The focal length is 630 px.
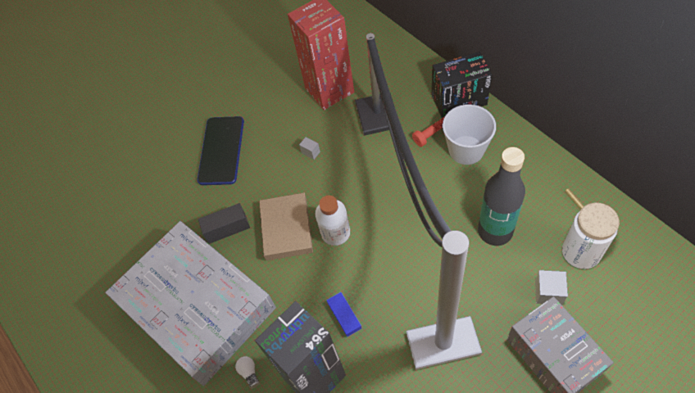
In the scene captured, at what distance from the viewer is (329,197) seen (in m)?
1.023

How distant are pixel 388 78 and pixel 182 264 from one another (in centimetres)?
54.9

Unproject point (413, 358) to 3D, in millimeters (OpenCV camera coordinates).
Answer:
(102, 250, 973)

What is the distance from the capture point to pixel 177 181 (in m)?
1.194

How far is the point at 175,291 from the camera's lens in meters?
1.015

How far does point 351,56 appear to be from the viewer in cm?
130.6

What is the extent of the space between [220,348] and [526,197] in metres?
0.575

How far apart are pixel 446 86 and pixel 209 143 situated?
0.463 metres

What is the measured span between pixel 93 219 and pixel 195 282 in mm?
288

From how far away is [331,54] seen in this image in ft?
3.721

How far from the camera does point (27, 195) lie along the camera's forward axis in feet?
3.974

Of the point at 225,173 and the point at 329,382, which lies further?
the point at 225,173

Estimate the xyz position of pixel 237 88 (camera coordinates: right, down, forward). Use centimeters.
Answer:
(-22.6, -22.1, 129.3)

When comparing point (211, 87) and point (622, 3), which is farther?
point (211, 87)

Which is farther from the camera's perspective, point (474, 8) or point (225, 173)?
point (474, 8)

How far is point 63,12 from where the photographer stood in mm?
1457

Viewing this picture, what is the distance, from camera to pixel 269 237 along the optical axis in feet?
3.577
